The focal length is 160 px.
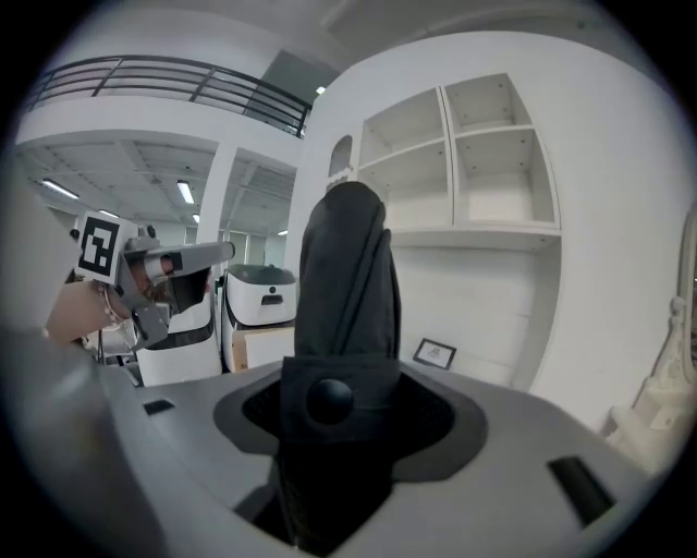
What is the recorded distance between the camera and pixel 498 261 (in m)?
0.489

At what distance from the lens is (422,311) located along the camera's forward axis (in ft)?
2.327

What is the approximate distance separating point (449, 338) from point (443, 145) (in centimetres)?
73.6

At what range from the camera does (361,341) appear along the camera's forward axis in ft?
0.295

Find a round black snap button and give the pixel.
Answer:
(328,402)

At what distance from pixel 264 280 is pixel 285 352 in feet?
2.115

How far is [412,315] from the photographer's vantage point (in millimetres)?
740

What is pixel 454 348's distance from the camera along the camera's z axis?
1.887ft

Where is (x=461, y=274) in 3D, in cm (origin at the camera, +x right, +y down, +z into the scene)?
(45.4, -2.4, 59.4)

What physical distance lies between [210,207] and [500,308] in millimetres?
2282

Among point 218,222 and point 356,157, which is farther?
point 218,222

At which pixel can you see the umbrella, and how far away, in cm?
[345, 315], 9.3 cm

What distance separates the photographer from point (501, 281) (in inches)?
18.90

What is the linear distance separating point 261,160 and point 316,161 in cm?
79.6

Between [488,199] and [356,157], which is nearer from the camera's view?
[488,199]

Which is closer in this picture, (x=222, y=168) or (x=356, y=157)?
(x=356, y=157)

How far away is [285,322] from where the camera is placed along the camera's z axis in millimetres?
1227

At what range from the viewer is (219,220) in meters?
1.362

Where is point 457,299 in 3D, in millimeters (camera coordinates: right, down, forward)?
(443, 78, 599)
